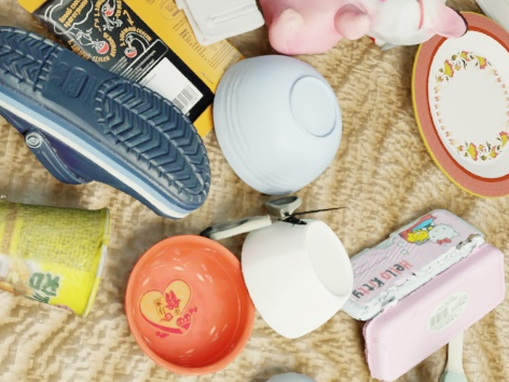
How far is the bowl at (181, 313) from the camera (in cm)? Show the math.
Edges: (189, 234), (189, 375)
Real span parallel to the image plane: about 13.2 cm
Span in pixels = 375 - 234 = 141 px
Focal length: about 990 px
Distance = focal length * real span / span in pixels = 990 * 13.2 / 141 = 92.7 cm
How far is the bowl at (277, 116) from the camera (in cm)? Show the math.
Edges: (277, 54), (277, 195)
Real span parallel to the image plane: about 14.6 cm
Span in pixels = 195 - 54 = 141 px
Distance = focal length * real span / span in pixels = 990 * 14.6 / 141 = 102.5 cm
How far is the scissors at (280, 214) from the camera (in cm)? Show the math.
Edges: (202, 236), (342, 206)
Real span parallel to the image plane: about 13.9 cm
Span in pixels = sqrt((342 - 202)^2 + (236 - 206)^2) = 143 px
Distance = focal length * real span / span in pixels = 990 * 13.9 / 143 = 96.2 cm
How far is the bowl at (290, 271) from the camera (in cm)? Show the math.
Edges: (291, 223), (291, 339)
Real span parallel to the image plane: about 11.3 cm
Span in pixels = 339 - 223 = 116 px
Distance = focal length * real span / span in pixels = 990 * 11.3 / 116 = 96.4 cm
